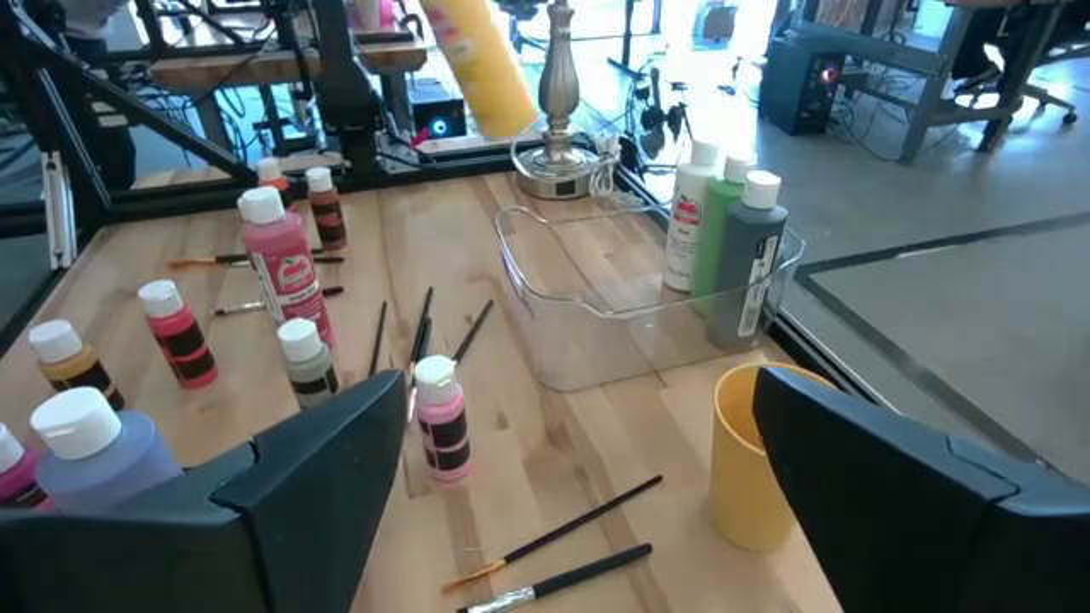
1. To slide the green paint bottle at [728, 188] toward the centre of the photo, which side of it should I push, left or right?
Right.
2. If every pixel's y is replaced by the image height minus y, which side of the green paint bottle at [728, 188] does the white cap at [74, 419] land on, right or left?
Left.
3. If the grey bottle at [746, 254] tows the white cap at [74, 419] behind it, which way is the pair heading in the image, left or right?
Right.
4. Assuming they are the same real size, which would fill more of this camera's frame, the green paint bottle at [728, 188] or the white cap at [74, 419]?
The white cap.
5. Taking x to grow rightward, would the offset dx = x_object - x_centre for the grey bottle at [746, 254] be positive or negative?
Positive.
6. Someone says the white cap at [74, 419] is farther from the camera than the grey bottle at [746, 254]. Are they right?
No.
